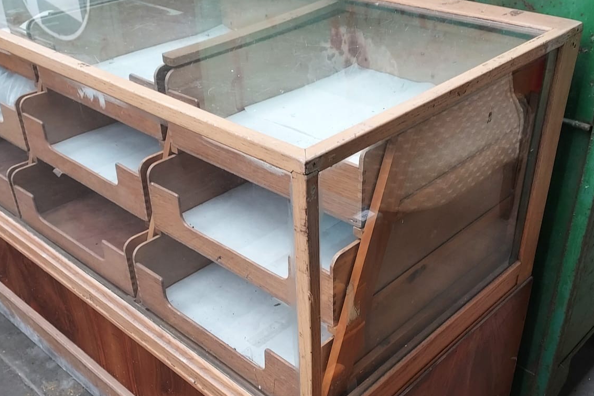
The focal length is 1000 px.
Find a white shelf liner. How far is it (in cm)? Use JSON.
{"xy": [327, 106], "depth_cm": 182.2}
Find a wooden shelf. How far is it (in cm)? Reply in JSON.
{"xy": [332, 180], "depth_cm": 161.6}
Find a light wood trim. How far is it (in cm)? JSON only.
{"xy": [309, 300], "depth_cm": 165.0}
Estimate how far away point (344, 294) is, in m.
1.736
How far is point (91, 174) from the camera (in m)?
2.199
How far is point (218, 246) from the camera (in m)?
1.908
